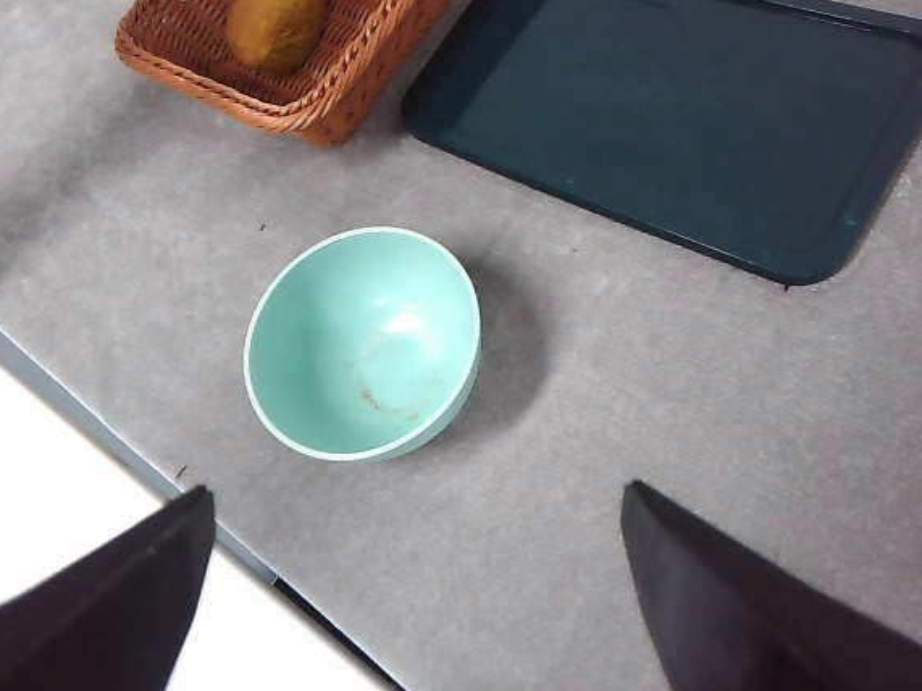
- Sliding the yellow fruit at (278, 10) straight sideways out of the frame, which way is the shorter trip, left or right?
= left
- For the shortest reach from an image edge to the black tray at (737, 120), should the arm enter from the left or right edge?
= right
